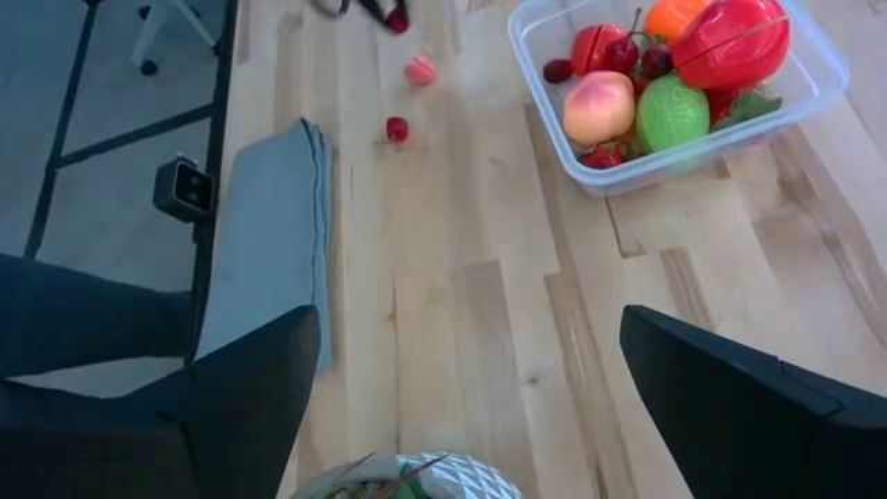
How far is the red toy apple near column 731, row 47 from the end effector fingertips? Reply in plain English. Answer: The straight-line distance between the gripper tips and the red toy apple near column 731, row 47 is 27.0 centimeters.
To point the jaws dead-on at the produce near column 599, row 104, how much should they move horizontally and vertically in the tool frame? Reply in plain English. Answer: Aiming the tool tip at the produce near column 599, row 104 without moving forward requires 10.1 centimeters right and 3.9 centimeters up.
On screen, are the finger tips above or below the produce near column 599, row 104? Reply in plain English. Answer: In the camera image, the finger tips are below the produce near column 599, row 104.
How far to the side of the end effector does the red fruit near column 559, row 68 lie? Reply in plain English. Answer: Taken left-right from the claw, the red fruit near column 559, row 68 is located 8.6 centimeters right.
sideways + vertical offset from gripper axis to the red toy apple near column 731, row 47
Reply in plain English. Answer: The sideways and vertical offset from the gripper's axis to the red toy apple near column 731, row 47 is 16.4 centimeters right and 7.4 centimeters up.
